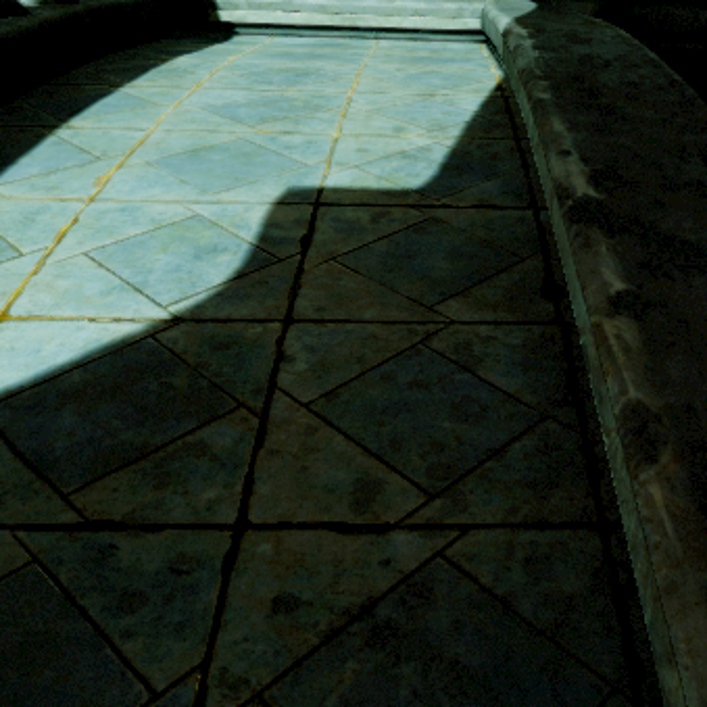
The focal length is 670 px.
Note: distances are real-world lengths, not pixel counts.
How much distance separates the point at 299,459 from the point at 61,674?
693 millimetres

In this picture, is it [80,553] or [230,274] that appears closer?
[80,553]

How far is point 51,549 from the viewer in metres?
1.71

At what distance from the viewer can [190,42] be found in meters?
5.81

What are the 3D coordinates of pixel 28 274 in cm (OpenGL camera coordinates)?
(-110, 27, -255)

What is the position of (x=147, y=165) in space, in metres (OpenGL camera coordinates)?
(-0.89, 0.83, -3.20)

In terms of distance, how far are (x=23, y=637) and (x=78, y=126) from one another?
2767 millimetres

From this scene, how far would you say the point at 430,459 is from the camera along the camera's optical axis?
1.80 m

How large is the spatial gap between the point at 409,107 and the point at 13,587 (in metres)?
3.09

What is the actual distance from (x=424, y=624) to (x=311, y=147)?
247cm

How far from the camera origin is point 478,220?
269 centimetres

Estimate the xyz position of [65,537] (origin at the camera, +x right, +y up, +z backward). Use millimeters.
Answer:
(-676, -447, -1735)

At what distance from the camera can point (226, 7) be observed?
5.98 m

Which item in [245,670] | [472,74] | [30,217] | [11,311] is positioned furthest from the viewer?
[472,74]

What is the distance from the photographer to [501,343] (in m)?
2.11

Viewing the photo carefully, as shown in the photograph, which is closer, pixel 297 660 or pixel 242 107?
pixel 297 660

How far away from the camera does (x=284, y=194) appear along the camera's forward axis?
115 inches

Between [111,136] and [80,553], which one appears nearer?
[80,553]

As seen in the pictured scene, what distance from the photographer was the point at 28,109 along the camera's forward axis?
3.84 meters

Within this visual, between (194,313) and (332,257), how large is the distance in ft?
1.77

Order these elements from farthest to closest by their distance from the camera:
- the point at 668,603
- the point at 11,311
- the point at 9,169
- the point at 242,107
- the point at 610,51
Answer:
the point at 242,107 → the point at 610,51 → the point at 9,169 → the point at 11,311 → the point at 668,603

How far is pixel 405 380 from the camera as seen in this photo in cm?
202

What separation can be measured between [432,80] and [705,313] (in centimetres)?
316
